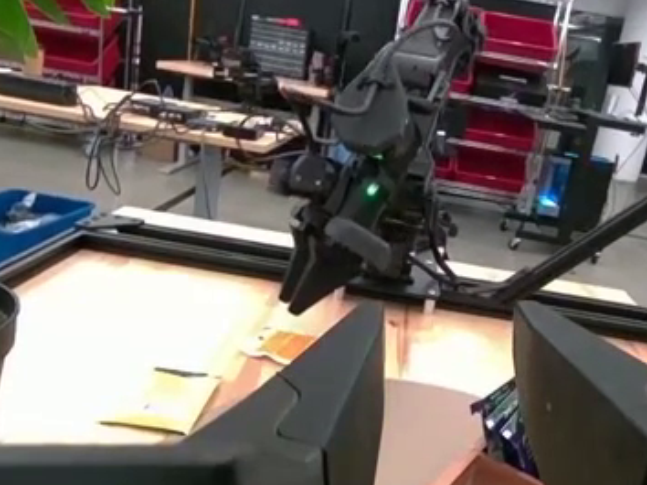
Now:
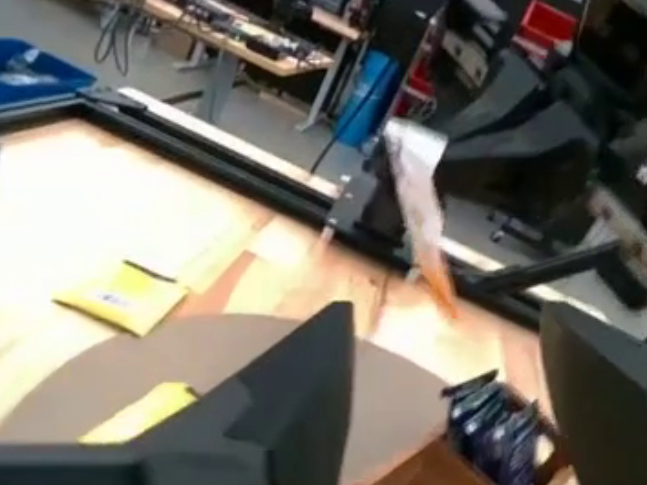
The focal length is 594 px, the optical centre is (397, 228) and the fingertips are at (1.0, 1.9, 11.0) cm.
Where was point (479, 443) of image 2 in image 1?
[518, 446]
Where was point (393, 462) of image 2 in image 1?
[442, 484]
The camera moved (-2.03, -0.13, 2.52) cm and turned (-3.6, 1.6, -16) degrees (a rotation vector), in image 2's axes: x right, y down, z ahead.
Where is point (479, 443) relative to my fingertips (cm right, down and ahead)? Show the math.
Same point in image 1: (518, 446)
Lens distortion: small
With the camera's turn undone = (518, 446) rotated by (3.6, -1.6, 16) degrees = (441, 426)
Parallax in x = 441 - 479 = -38 px
Pixels from centre = 441 - 397 = 44 px
Depth = (focal length · move right - pixels from centre · move ahead) / parallax = (594 · (-2.03) - 44 · 2.52) / (-38) = (-1205.82 - 110.88) / (-38) = -1316.7 / (-38) = 34.6 cm
Right of the camera = (x - centre x) · depth / focal length = (479 - 397) · 34.6 / 594 = 4.8 cm
Down from the camera = (y - centre y) · depth / focal length = (443 - 228) · 34.6 / 594 = 12.5 cm
From the fingertips = (right, down, depth) - fingertips = (4.8, 12.5, 34.6) - (1.0, 1.9, 11.0) = (3.8, 10.6, 23.6) cm
Between the fingers? no
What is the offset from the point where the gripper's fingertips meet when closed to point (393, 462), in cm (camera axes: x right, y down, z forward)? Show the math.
Same point in image 1: (442, 484)
Lens distortion: small
With the camera's turn undone = (442, 484) rotated by (3.6, -1.6, 16) degrees = (359, 441)
Parallax in x = 359 - 393 = -34 px
Pixels from centre = 359 - 397 = -38 px
Depth = (focal length · move right - pixels from centre · move ahead) / parallax = (594 · (-2.03) - (-38) · 2.52) / (-34) = (-1205.82 - (-95.76)) / (-34) = -1110.06 / (-34) = 32.6 cm
Right of the camera = (x - centre x) · depth / focal length = (393 - 397) · 32.6 / 594 = -0.2 cm
Down from the camera = (y - centre y) · depth / focal length = (462 - 228) · 32.6 / 594 = 12.8 cm
From the fingertips = (right, down, depth) - fingertips = (-0.2, 12.8, 32.6) - (1.0, 1.9, 11.0) = (-1.2, 10.9, 21.6) cm
Between the fingers? no
